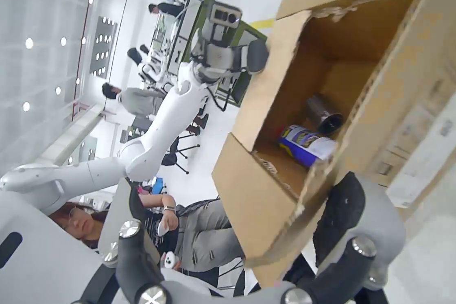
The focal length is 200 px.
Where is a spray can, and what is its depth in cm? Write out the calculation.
Position in the image: (305, 145)
Edges: (298, 161), (311, 131)
Apparent size = √((311 − 298)² + (161 − 131)²) = 33 px
Real size ≈ 6.3 cm
Depth = focal length × real size / apparent size = 200 × 6.3 / 33 = 38.2 cm
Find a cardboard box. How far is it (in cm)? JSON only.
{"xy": [402, 95], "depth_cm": 14.5}
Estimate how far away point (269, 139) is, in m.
0.46
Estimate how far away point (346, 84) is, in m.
0.38
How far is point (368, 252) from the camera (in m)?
0.06
